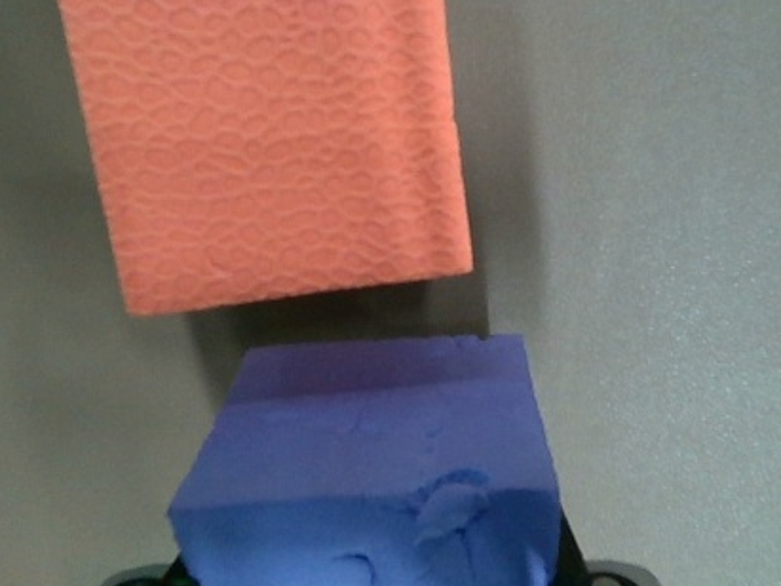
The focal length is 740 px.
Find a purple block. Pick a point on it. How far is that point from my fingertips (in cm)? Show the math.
Where the fingertips would meet: pixel (391, 514), depth ≈ 16.4 cm
Purple block: pixel (365, 514), depth ≈ 11.0 cm
Forward = object depth - fingertip depth = 11.0 - 16.4 = -5.4 cm
Right of the fingertips ≈ 0.0 cm
Down from the fingertips ≈ -1.9 cm
Distance = √(forward² + right² + down²) = √((-5.4)² + 0.0² + (-1.9)²) = 5.7 cm
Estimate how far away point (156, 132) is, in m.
0.12
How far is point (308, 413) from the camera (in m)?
0.14
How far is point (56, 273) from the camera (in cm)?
19.8
